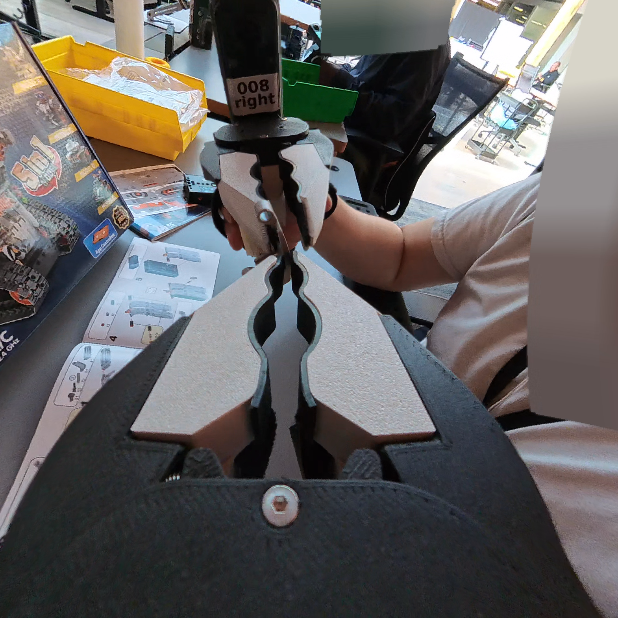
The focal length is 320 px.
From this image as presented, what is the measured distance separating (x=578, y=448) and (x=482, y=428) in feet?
0.991

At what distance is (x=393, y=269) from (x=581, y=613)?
0.460 m

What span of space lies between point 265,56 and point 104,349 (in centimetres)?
30.9

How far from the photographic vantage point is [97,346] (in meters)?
0.325

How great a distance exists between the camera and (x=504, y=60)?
4124 mm

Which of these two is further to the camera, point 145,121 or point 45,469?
point 145,121

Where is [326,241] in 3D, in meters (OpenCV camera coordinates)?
(0.022, -0.095, 0.424)

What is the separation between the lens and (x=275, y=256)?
0.126 m

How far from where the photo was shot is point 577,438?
291mm

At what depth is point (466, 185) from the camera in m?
3.230

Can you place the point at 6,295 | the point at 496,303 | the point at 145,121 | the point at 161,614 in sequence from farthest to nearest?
the point at 145,121, the point at 496,303, the point at 6,295, the point at 161,614

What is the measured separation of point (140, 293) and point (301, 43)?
5.033 feet

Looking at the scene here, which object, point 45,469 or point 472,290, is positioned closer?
point 45,469

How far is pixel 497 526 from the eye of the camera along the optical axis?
2.20 inches

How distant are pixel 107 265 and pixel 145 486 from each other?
1.395 ft

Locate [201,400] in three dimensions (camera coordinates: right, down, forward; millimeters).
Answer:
(-24, 20, 72)

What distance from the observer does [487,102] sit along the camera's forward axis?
1.178 meters

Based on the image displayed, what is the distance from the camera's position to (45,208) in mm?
298

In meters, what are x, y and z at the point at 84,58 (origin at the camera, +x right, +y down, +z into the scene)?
(-0.480, -0.538, 0.606)

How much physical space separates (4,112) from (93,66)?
533mm

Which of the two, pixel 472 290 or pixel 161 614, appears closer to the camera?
pixel 161 614

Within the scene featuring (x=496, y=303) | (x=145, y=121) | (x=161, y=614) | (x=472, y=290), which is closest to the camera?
(x=161, y=614)

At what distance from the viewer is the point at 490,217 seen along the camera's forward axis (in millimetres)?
388
